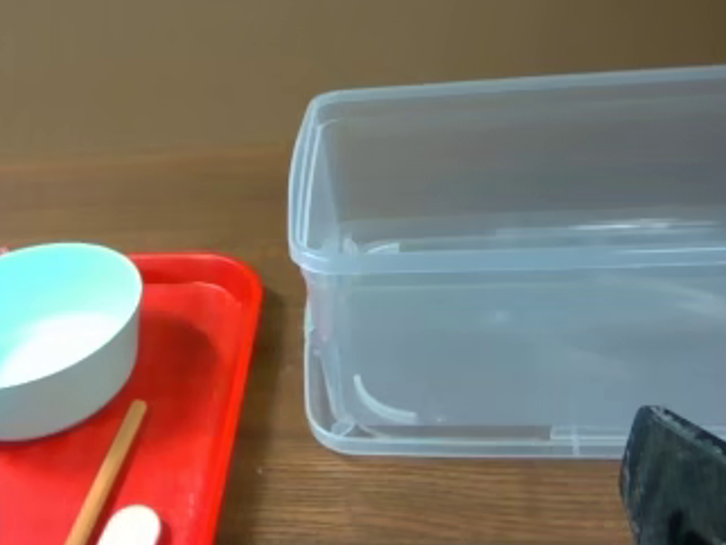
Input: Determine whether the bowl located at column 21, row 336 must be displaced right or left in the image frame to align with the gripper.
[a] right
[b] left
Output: a
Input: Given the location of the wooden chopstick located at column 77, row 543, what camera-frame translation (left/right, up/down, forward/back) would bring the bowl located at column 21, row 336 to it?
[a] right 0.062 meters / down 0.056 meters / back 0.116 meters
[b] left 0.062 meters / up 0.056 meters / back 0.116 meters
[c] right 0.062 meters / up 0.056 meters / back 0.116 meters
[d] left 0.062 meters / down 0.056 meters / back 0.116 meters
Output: a
